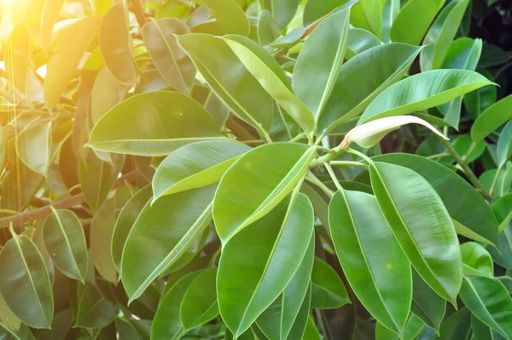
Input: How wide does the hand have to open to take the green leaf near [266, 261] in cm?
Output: around 7.3 centimetres
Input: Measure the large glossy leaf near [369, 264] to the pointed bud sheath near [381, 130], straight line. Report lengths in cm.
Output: around 15.6 centimetres
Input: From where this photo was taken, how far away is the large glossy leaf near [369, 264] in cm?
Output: around 74.1 centimetres
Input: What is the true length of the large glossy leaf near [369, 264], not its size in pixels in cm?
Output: around 16.1 centimetres
